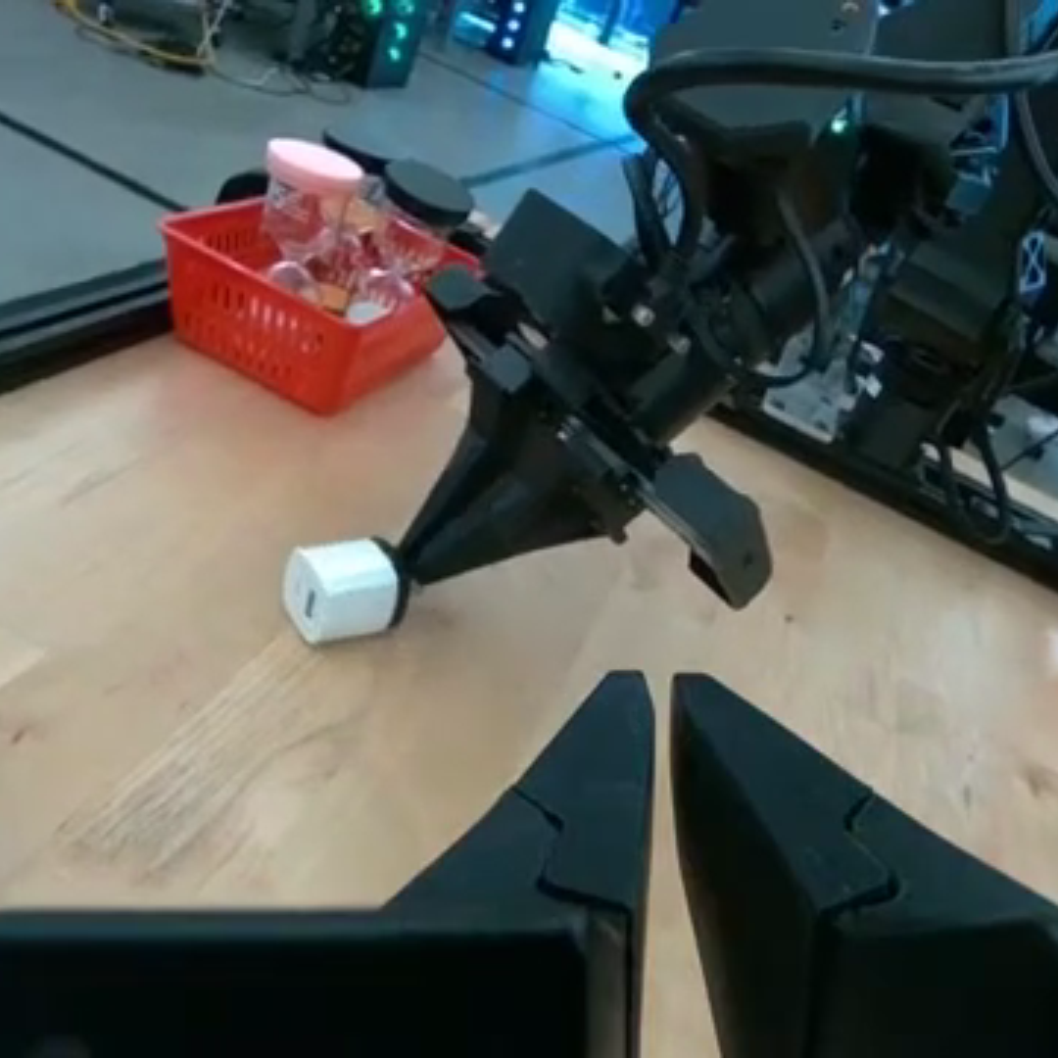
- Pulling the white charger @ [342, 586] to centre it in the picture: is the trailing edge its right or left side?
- left
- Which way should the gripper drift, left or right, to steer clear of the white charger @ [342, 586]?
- right
